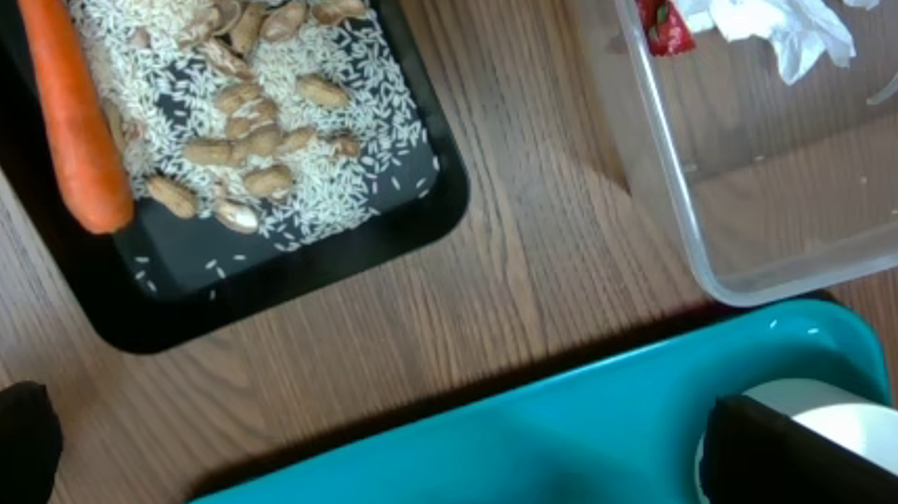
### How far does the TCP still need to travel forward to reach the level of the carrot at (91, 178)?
About 0.207 meters along the axis.

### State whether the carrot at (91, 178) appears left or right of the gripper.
Pretty sure it's left.

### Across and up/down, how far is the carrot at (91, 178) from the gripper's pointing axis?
Move 0.134 meters left and 0.063 meters down.

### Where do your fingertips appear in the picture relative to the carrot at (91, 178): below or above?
In the picture, the fingertips are below the carrot at (91, 178).

